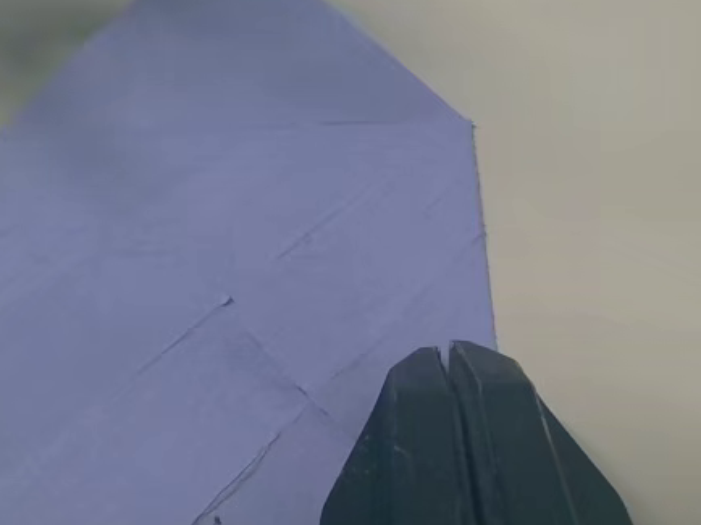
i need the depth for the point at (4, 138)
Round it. That's 14 centimeters.
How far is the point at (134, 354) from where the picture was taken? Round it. Maybe 11 centimeters.
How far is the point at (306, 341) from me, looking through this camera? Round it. 11 centimeters or so.
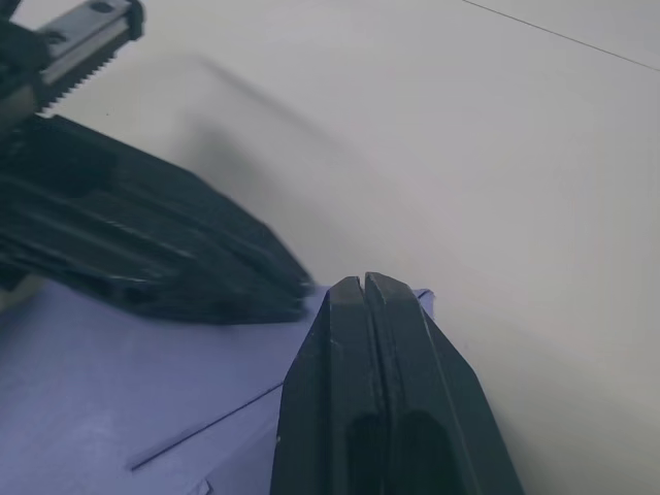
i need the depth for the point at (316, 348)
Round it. That's 7 centimeters.
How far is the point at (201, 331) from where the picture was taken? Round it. Maybe 11 centimeters.
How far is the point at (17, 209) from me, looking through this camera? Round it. 9 centimeters or so.
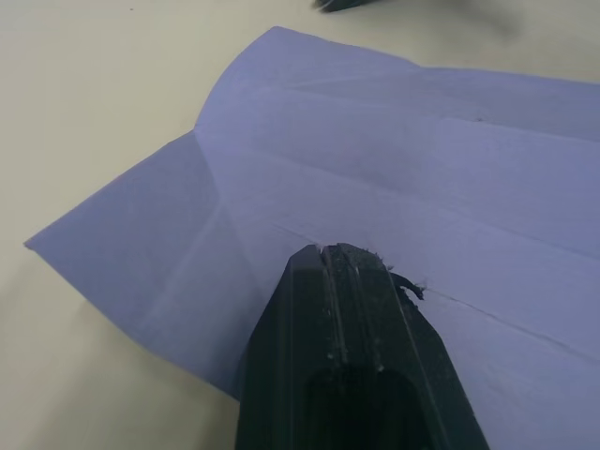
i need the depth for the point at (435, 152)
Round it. That's 12 centimeters.
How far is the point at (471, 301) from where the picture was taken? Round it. Maybe 9 centimeters.
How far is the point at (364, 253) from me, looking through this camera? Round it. 8 centimeters or so.
